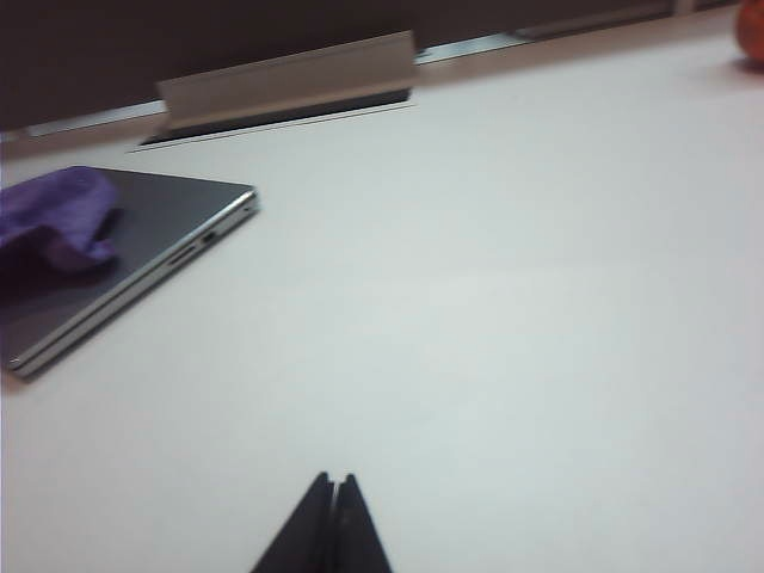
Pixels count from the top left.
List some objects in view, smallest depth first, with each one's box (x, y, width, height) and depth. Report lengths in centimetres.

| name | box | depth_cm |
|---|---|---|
| purple cloth | [0, 166, 117, 106] | 44.7 |
| gray laptop | [0, 170, 258, 206] | 46.5 |

